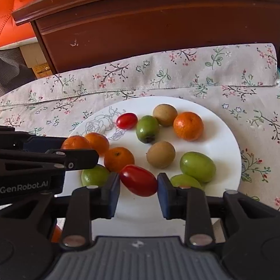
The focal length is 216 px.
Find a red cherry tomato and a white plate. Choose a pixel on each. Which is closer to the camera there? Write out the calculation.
Red cherry tomato: at (138, 180), depth ≈ 13.5 cm
White plate: at (227, 134), depth ≈ 22.6 cm
Comparison: 13.5 < 22.6
Closer: red cherry tomato
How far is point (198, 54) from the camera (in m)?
0.308
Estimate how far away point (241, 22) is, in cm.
28.6
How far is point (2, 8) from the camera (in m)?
0.386
